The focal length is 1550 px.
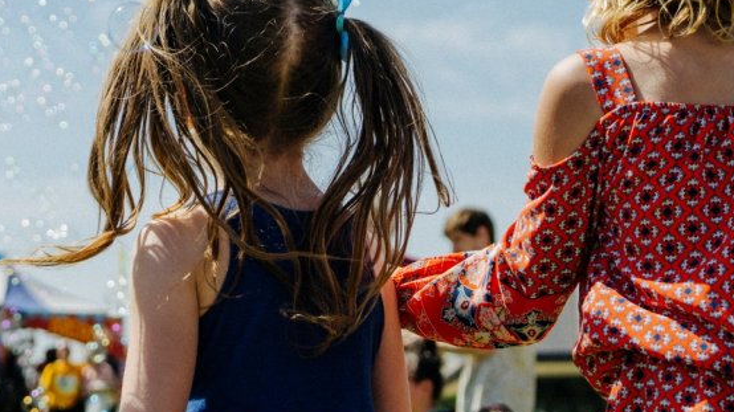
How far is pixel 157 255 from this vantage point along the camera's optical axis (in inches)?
77.8

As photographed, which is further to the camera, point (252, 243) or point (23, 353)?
point (23, 353)

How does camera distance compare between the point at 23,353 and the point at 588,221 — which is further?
the point at 23,353

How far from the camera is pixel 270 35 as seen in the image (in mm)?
2077

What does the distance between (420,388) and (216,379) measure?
3.48 meters

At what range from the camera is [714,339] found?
1877mm

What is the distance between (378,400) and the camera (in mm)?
2231

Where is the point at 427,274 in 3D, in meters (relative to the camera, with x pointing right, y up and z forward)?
(0.09, -0.10, 2.34)

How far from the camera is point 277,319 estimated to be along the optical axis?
2032 mm

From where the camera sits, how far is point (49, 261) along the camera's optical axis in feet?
6.87

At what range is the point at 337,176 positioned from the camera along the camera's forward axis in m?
2.10

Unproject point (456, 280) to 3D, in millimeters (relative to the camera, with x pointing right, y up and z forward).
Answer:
(128, -107, 2250)

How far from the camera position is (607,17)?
209cm

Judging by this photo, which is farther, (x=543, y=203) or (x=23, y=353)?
(x=23, y=353)

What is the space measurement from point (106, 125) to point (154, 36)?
14cm

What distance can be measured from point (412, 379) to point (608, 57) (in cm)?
350

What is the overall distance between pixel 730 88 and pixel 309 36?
0.55 meters

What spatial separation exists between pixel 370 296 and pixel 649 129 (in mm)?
431

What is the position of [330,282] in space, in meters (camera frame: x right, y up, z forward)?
(-0.05, -0.10, 2.05)

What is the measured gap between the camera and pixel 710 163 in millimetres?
1967

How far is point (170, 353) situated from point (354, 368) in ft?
0.92
